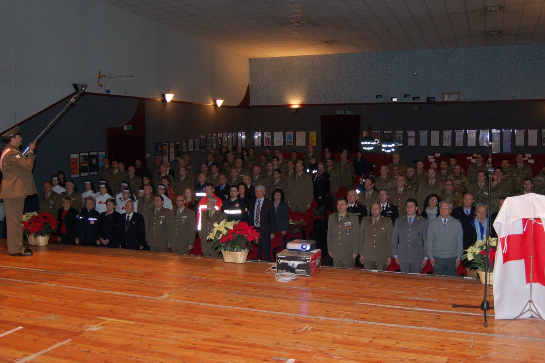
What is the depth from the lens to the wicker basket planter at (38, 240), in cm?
814.1
